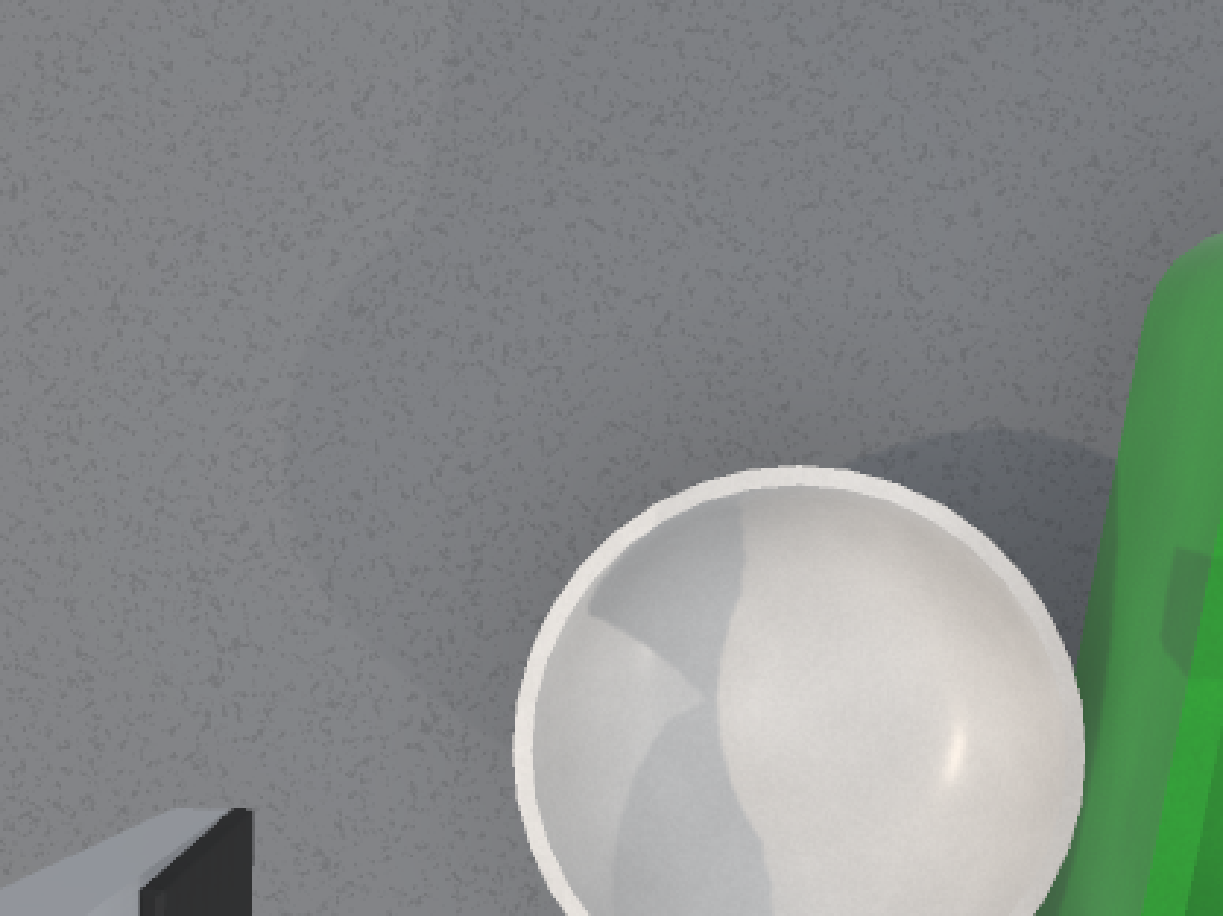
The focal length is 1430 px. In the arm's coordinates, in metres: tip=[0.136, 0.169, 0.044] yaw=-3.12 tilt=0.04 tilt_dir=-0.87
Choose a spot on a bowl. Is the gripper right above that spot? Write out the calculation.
Bowl: pixel (800, 712)
Going straight down, the gripper lands at: (853, 628)
Error right in the picture ≈ -0.008 m
Error up in the picture ≈ -0.016 m
Picture right, in the arm's axes = (cos(yaw), sin(yaw)) = (cos(-3.12), sin(-3.12)) = (-1.000, -0.022)
Picture up, in the arm's axes = (-sin(yaw), cos(yaw)) = (0.022, -1.000)
Move = error right × picture right + error up × picture up = -0.008 × (-1.000, -0.022) + (-0.016) × (0.022, -1.000) = (0.008, 0.016) m
Goal = tip + move = (0.136, 0.169) + (0.008, 0.016) = (0.144, 0.185) m
Distance to move = √(0.008² + 0.016²) = 0.018 m
Lined up (within 0.02 m)? 0.018 < 0.02, so yes
